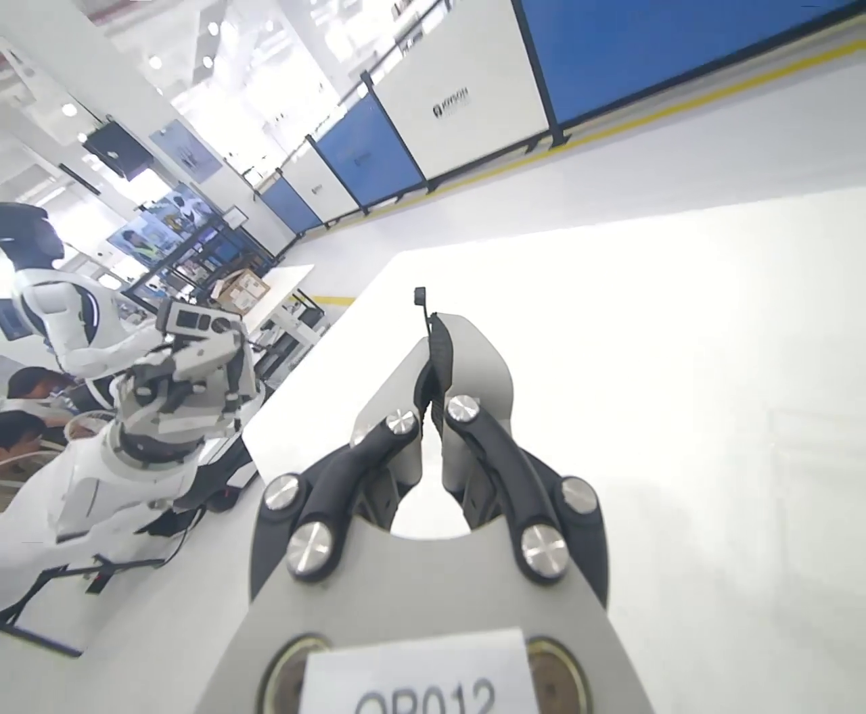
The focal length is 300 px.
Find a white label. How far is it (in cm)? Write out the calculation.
Location: (479, 673)
Edges: (305, 671), (529, 671)
Apparent span = 529 - 305 = 224 px
Physical span ≈ 3.1 cm
Depth = focal length · physical span / apparent span = 300 · 3.1 / 224 = 4.2 cm
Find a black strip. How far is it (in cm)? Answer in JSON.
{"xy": [557, 134], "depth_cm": 216.9}
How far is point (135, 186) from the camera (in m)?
3.36
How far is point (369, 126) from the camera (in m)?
2.82
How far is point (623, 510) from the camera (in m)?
0.23
